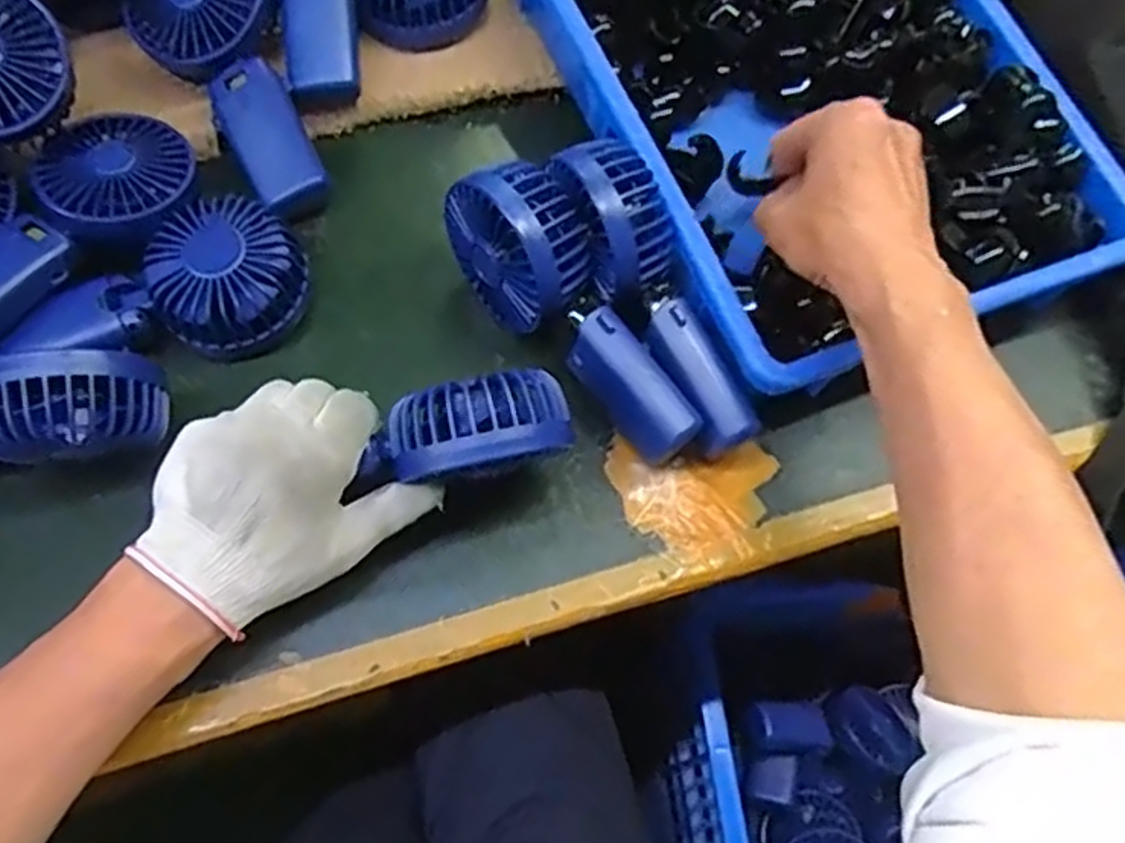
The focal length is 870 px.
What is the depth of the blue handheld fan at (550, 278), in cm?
45.5
